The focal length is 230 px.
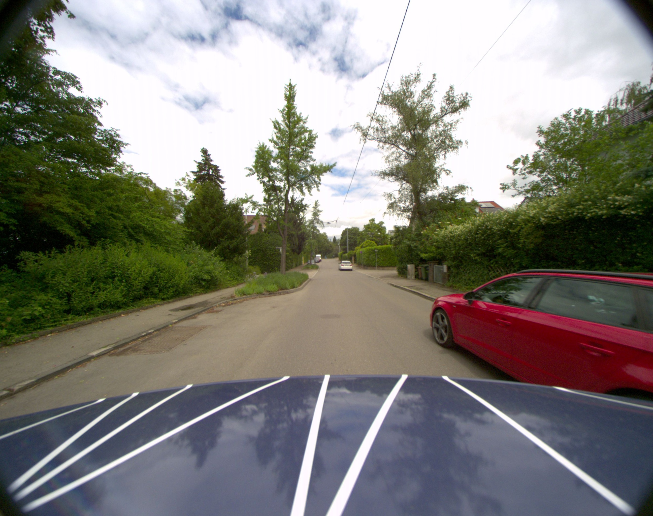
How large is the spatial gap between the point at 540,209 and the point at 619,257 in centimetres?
191

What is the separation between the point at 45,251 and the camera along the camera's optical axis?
8963 millimetres

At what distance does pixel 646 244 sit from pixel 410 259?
12843mm

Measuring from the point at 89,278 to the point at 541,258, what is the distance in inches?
509

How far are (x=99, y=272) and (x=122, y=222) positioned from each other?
443 cm

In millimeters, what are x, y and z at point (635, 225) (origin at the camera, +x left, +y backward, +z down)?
(-6105, -4544, -694)

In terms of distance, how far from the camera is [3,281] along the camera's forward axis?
17.5 ft

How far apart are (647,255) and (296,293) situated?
10406 mm

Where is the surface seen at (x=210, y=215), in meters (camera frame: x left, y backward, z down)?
(7.79, -15.30, -3.00)

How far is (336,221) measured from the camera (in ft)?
90.4

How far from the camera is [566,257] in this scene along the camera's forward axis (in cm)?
607

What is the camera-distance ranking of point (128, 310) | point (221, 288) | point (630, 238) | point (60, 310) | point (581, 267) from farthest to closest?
point (221, 288) > point (128, 310) > point (581, 267) > point (60, 310) > point (630, 238)

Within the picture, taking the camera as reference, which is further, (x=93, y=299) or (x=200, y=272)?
(x=200, y=272)

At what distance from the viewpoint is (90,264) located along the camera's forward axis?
6020mm

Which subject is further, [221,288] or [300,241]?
[300,241]

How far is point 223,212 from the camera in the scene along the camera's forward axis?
15442 millimetres

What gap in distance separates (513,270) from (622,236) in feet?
10.5

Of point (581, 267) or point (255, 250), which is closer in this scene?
point (581, 267)

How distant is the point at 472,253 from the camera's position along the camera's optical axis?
995cm

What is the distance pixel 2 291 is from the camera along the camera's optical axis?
5.55 m

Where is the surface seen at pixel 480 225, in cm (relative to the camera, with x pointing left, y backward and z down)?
(-605, -908, -140)

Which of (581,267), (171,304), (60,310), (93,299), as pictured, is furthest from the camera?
(171,304)

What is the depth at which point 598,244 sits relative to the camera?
535cm
